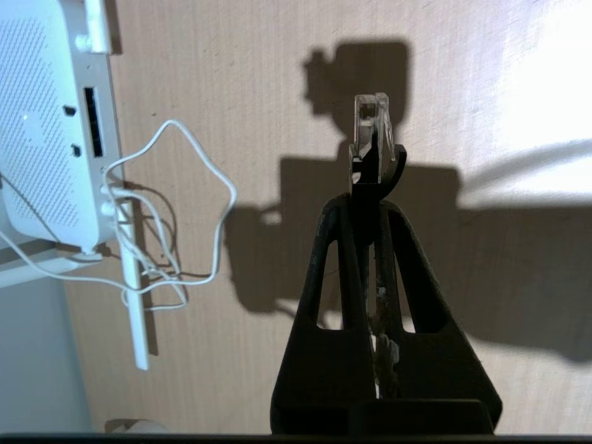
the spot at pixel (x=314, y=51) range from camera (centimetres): 27.4
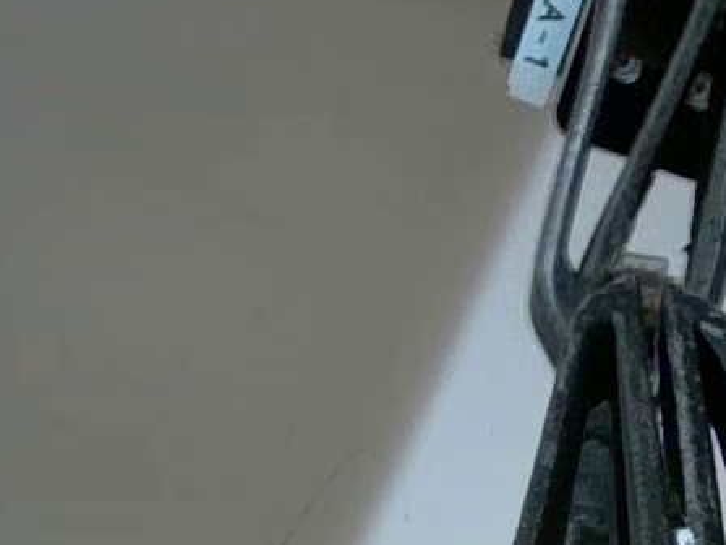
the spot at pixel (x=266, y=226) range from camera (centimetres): 47.2
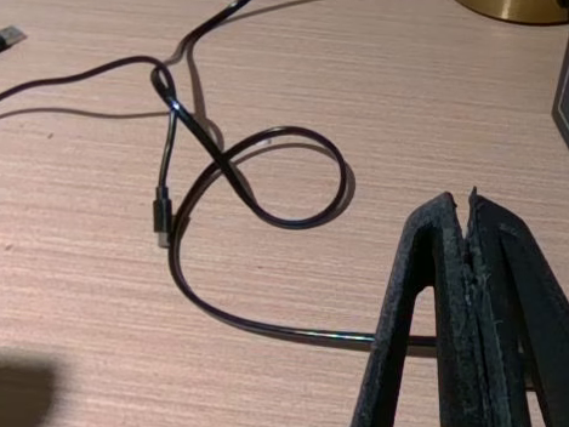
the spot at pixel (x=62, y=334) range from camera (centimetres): 35.3
